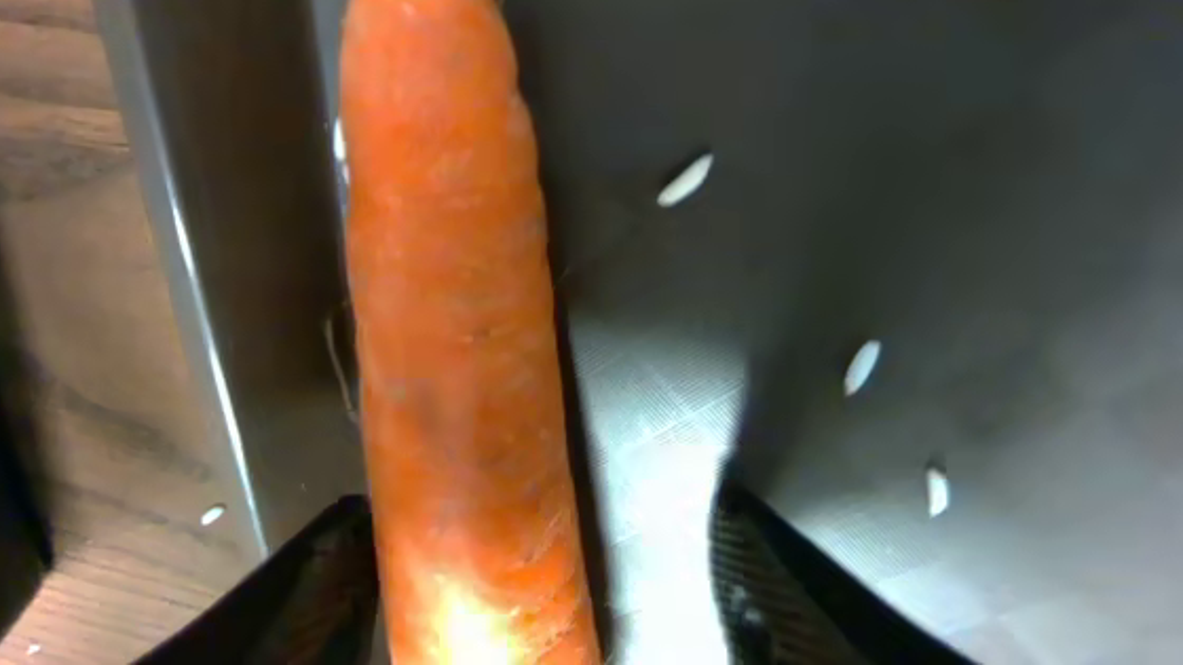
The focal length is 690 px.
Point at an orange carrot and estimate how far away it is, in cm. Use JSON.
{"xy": [448, 271], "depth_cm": 6.4}
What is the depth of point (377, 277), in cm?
6.5
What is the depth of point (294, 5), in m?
0.074
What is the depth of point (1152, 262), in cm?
6.7
